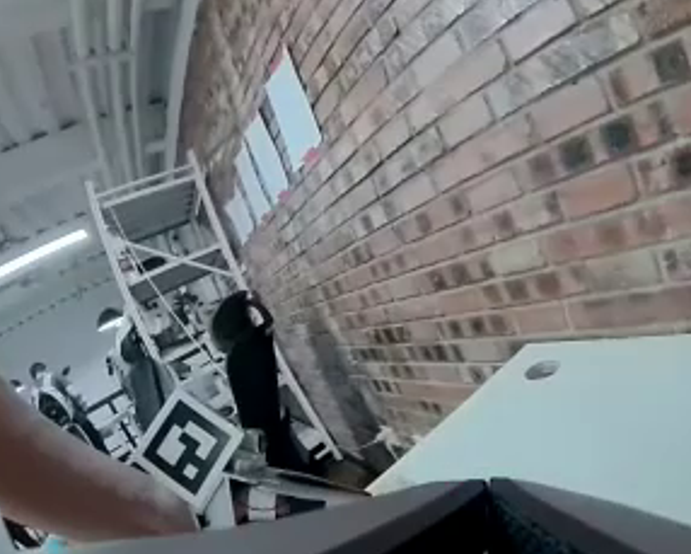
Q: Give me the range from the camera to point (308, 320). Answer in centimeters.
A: I'd say 162.2 centimeters.
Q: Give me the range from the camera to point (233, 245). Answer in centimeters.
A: I'd say 226.3 centimeters.
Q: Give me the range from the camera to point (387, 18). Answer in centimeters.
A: I'd say 63.2 centimeters.
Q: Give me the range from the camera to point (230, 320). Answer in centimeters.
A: I'd say 127.7 centimeters.
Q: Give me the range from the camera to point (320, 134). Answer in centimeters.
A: I'd say 97.8 centimeters.
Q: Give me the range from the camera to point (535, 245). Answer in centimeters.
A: I'd say 52.7 centimeters.
